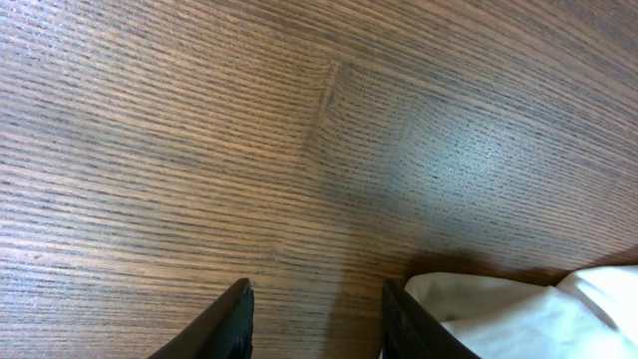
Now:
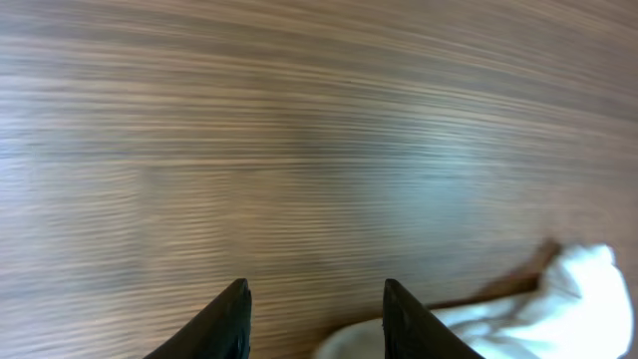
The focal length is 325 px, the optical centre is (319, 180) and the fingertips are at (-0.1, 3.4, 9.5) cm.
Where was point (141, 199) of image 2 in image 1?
[328, 96]
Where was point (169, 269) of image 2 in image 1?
[329, 182]
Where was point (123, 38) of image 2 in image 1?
out of view
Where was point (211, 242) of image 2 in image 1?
[376, 167]
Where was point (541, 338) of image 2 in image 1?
out of view
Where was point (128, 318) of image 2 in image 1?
[276, 219]
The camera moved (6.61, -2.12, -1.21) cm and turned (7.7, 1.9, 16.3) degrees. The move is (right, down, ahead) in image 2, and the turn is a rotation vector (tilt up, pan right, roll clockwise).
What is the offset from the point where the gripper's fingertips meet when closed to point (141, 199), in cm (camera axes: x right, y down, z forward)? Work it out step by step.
Match in image 1: (328, 96)
Lens distortion: small
With the camera's turn undone = (328, 96) rotated by (-7.7, -1.9, -16.3) degrees = (300, 143)
Parallax in x = 300 − 141 = 159 px
Pixels from centre = 300 − 319 = -19 px
Depth = (focal length × move right − pixels from centre × move ahead) ÷ parallax = (325 × 6.61 − (-19) × (-1.21)) ÷ 159 = (2148.25 − 22.99) ÷ 159 = 2125.26 ÷ 159 = 13.4 cm
Right of the camera = (x − centre x) × depth ÷ focal length = (141 − 319) × 13.4 ÷ 325 = -7.3 cm
Down from the camera = (y − centre y) × depth ÷ focal length = (199 − 180) × 13.4 ÷ 325 = 0.8 cm
From the fingertips = (right, down, depth) − fingertips = (-7.3, 0.8, 13.4) − (-0.1, 3.4, 9.5) = (-7.2, -2.6, 3.9) cm
Between the fingers? no
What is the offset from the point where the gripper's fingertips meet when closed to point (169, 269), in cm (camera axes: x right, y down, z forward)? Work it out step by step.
Match in image 1: (329, 182)
Lens distortion: small
With the camera's turn undone = (329, 182) rotated by (-7.7, -1.9, -16.3) degrees = (325, 224)
Parallax in x = 325 − 169 = 156 px
Pixels from centre = 325 − 319 = 6 px
Depth = (focal length × move right − pixels from centre × move ahead) ÷ parallax = (325 × 6.61 − 6 × (-1.21)) ÷ 156 = (2148.25 − (-7.26)) ÷ 156 = 2155.51 ÷ 156 = 13.8 cm
Right of the camera = (x − centre x) × depth ÷ focal length = (169 − 319) × 13.8 ÷ 325 = -6.4 cm
Down from the camera = (y − centre y) × depth ÷ focal length = (269 − 180) × 13.8 ÷ 325 = 3.8 cm
From the fingertips = (right, down, depth) − fingertips = (-6.4, 3.8, 13.8) − (-0.1, 3.4, 9.5) = (-6.3, 0.4, 4.3) cm
Between the fingers? no
